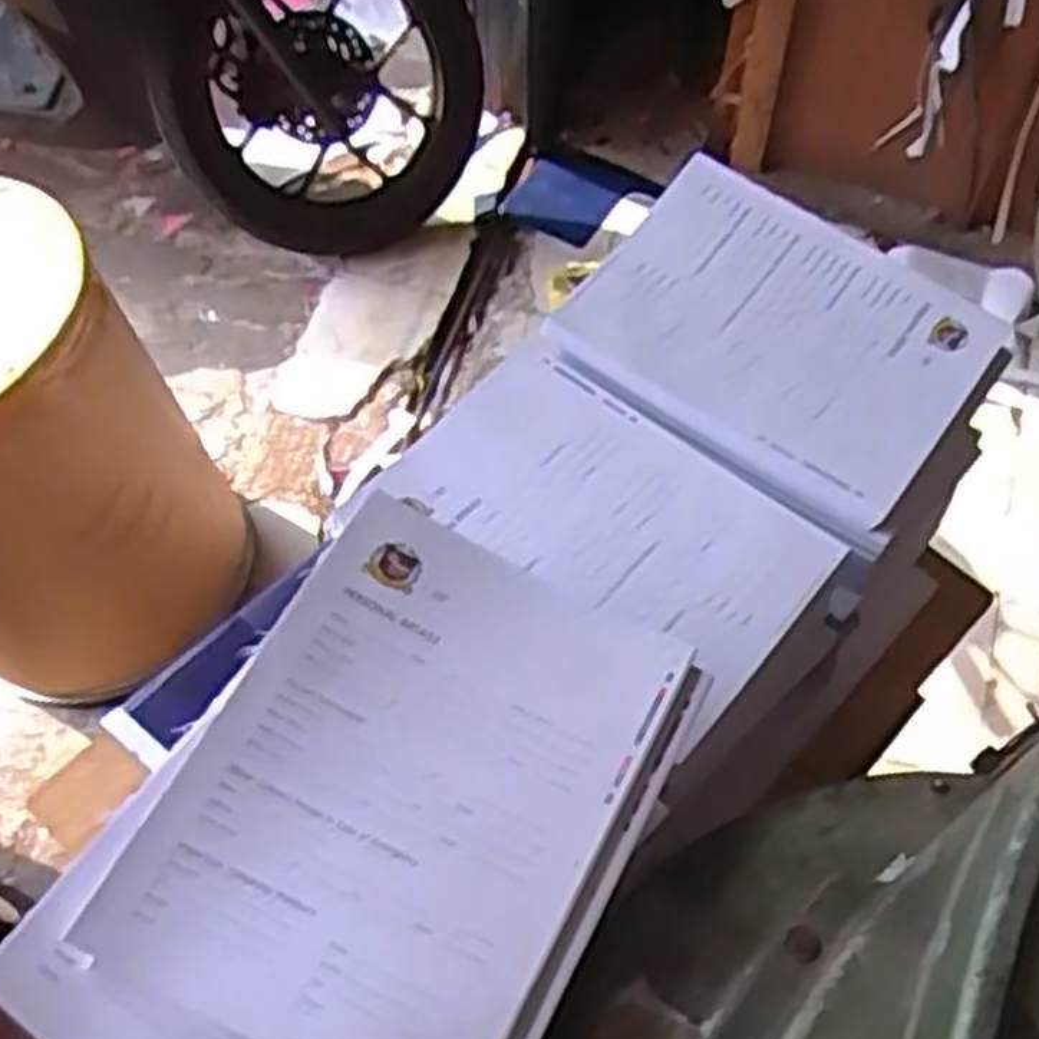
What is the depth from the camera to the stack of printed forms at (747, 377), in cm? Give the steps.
Edges: (627, 238), (943, 443)
Actual size across the line of sight ~ 24.2 cm
Apparent size = sqrt((943 - 627)**2 + (443 - 238)**2) = 377 px
Focal length ~ 1120 px
Distance from the camera = focal length * actual size / apparent size = 1120 * 24.2 / 377 = 71.9 cm
